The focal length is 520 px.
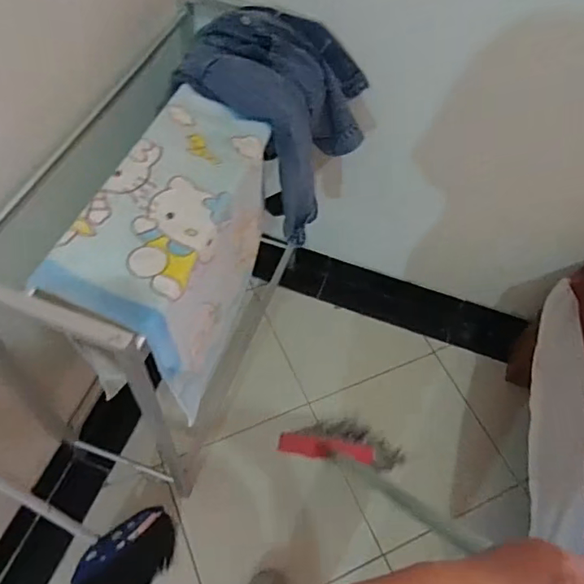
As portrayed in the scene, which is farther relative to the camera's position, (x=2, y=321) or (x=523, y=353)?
(x=523, y=353)

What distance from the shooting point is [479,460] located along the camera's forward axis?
130.9 centimetres

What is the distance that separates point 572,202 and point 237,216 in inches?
30.31

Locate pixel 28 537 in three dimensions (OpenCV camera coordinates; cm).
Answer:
(-56.3, 52.5, 109.6)

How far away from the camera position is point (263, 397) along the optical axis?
1341mm

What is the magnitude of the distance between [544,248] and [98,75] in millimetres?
1032

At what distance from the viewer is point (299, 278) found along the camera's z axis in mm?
1504

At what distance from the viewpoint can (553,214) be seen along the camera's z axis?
1181 mm

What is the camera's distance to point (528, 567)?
1.133ft

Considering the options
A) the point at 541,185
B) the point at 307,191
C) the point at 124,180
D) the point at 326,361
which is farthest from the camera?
the point at 326,361

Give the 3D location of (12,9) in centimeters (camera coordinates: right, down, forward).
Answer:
(-38.0, -38.4, 71.0)

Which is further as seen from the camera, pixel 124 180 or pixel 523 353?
pixel 523 353

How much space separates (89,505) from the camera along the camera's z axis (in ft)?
3.904

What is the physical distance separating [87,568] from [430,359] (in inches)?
38.82

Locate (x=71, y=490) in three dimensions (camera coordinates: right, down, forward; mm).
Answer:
(-507, 457, 1178)

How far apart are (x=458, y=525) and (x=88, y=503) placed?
0.874 m

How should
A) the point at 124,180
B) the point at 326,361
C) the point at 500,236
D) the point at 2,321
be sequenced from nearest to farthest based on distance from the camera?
the point at 124,180 < the point at 2,321 < the point at 500,236 < the point at 326,361

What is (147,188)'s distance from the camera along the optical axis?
29.57 inches

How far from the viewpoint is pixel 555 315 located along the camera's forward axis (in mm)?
1149

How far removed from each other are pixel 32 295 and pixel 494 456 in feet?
3.765

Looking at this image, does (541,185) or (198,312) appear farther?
(541,185)

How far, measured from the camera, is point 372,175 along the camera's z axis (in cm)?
134.4

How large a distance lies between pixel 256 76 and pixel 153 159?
24.9 centimetres
